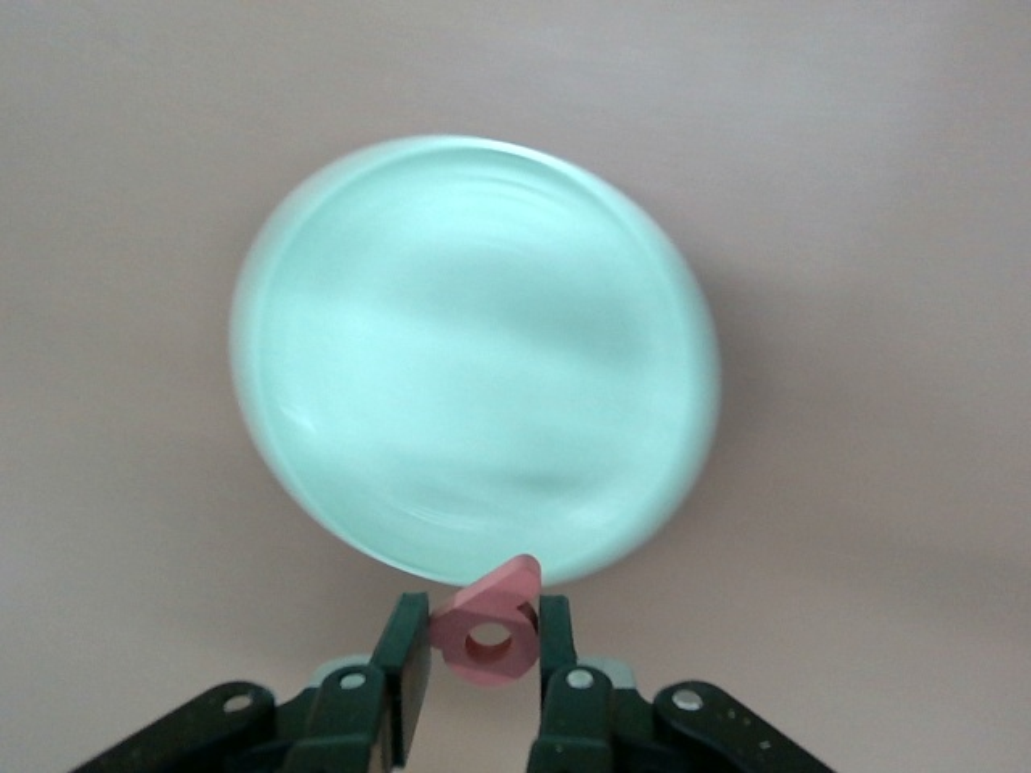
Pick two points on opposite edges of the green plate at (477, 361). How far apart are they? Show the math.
Real span: about 21.1 cm
Opposite edges: (232, 360), (717, 360)
Span in pixels = 717 - 232 = 485 px
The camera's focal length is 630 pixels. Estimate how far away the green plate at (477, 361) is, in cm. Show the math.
Depth = focal length * real span / span in pixels = 630 * 21.1 / 485 = 27.4 cm
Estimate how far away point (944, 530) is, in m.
0.286
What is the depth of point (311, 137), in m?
0.261
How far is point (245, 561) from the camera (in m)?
0.343
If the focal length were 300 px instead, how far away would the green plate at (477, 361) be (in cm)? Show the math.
Depth = focal length * real span / span in pixels = 300 * 21.1 / 485 = 13.1 cm
